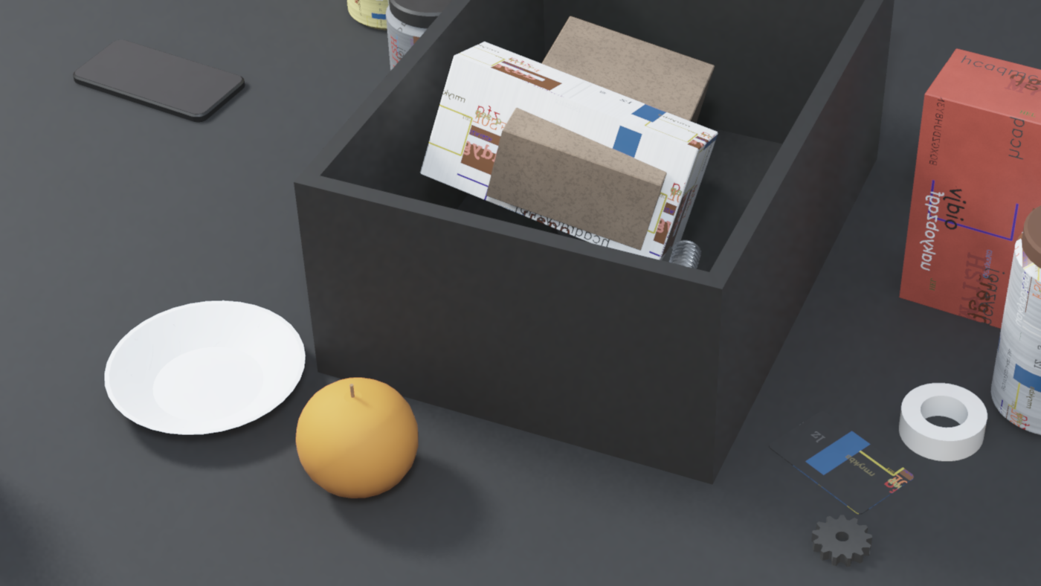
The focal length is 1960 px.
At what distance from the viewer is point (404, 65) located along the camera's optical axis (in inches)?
55.26

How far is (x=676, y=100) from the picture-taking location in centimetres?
140.1

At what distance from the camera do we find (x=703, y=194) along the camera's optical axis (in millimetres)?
1552

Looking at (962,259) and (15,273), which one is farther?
(15,273)

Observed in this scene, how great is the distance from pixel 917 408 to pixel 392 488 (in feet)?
1.183

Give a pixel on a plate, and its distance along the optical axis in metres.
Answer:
[204, 367], 1.408 metres

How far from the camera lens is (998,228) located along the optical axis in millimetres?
1371

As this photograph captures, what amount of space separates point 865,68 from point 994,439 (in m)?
0.300

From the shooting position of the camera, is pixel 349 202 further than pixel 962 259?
No

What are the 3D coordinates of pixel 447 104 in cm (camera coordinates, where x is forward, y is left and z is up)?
(136.8, 5.1, 13.2)

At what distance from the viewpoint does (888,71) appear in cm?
168.5

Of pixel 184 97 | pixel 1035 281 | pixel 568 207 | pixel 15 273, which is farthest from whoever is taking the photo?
pixel 184 97

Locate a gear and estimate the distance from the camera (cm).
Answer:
(837, 548), 125.2 cm

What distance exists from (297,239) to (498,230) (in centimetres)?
31.9

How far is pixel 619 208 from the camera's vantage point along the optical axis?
1.335m

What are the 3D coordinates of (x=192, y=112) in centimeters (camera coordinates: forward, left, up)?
(165.2, 27.7, 15.2)

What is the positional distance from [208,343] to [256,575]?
0.229 metres

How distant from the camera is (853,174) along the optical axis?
4.949 ft

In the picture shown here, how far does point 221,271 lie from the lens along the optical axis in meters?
1.499
